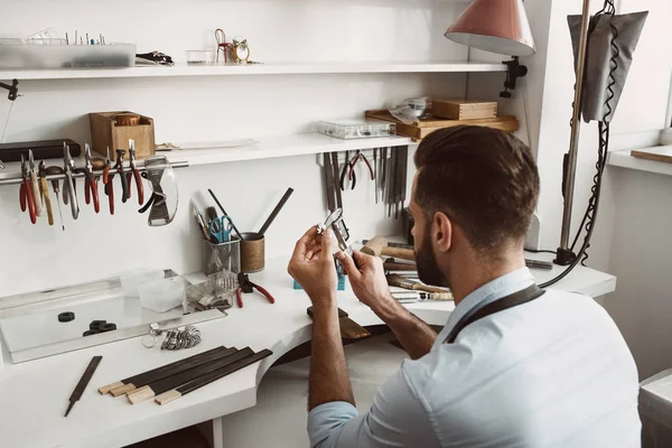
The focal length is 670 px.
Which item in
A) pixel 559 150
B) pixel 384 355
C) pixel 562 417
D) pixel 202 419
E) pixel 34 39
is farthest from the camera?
pixel 559 150

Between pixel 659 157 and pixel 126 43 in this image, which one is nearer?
pixel 126 43

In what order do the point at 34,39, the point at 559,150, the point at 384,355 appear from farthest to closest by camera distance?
1. the point at 559,150
2. the point at 384,355
3. the point at 34,39

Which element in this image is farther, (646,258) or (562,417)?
(646,258)

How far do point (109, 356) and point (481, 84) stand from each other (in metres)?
1.82

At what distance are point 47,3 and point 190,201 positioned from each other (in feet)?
2.43

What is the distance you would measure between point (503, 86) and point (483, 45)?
47 cm

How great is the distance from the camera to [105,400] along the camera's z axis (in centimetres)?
151

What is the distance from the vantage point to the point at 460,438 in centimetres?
104

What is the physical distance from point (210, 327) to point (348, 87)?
109 centimetres

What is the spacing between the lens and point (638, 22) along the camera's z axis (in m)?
2.24

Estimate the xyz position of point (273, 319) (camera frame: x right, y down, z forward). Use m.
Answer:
(-0.18, 0.28, 1.94)

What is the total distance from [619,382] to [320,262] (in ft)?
2.60

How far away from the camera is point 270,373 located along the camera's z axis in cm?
206

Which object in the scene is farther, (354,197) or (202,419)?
(354,197)

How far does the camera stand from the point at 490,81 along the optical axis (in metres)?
2.70

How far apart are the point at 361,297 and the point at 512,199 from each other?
0.69 m

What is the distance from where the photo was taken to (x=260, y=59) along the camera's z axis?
2.27 m

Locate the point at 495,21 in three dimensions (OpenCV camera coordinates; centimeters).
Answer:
(48, -61, 200)

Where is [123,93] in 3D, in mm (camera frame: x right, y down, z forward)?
(-660, -406, 2070)

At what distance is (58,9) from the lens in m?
1.91

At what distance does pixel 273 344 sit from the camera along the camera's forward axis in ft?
5.85

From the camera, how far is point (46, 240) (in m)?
2.04
